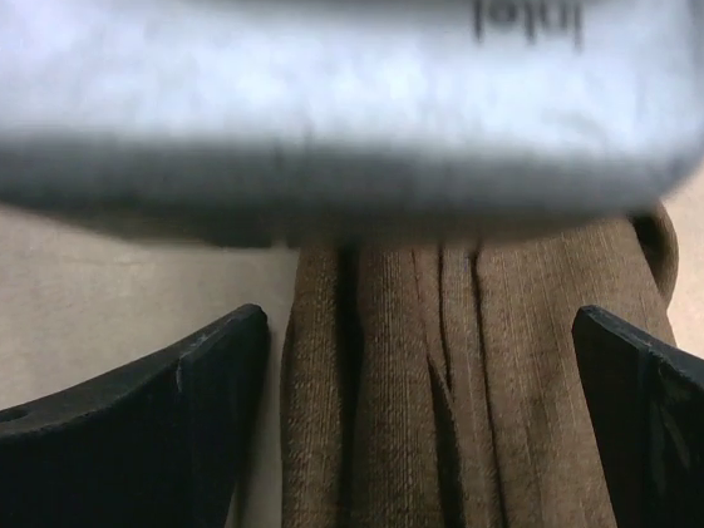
Out of the point at x=474, y=511 and the point at x=611, y=425, which one is the farther away?
Answer:
the point at x=474, y=511
how much further back is the point at x=215, y=376 compared to the point at x=103, y=462
Answer:
3.8 cm
Check which of the point at x=449, y=363 and the point at x=441, y=518 is farther from the camera.
Answer:
the point at x=449, y=363
Report the depth value at the point at x=329, y=404.
Answer:
13.9 cm
